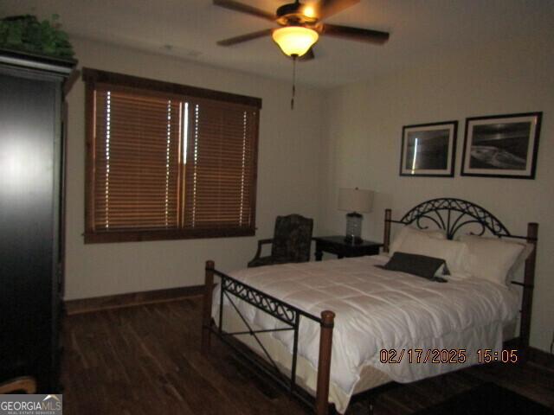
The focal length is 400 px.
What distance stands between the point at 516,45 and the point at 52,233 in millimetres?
3761

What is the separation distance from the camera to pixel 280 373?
2473mm

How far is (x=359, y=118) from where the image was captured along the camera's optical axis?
5.00 meters

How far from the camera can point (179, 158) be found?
14.5 feet

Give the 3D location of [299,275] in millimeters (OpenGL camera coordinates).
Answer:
(170, -523, -3047)

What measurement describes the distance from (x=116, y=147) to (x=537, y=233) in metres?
3.92

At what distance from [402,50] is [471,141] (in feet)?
3.53

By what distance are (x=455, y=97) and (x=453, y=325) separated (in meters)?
2.37

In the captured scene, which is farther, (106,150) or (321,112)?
(321,112)

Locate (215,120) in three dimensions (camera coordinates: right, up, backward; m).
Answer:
(-0.72, 1.01, -4.62)

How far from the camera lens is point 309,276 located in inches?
119

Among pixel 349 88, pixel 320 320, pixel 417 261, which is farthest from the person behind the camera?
pixel 349 88

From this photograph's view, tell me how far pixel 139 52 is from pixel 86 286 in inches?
97.6

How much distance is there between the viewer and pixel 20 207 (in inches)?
64.9

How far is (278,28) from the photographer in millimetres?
2473

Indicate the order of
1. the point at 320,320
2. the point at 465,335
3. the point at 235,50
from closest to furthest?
the point at 320,320 → the point at 465,335 → the point at 235,50

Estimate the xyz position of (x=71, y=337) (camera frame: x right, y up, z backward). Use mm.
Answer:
(-1758, -1114, -3387)

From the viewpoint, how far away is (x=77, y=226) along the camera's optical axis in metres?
3.95

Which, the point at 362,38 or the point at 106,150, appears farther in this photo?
the point at 106,150

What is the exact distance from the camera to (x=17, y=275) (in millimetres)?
1692

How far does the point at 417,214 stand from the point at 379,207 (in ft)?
1.85

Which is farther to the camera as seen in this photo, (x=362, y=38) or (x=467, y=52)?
(x=467, y=52)

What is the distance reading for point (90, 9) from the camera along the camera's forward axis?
3.13 m
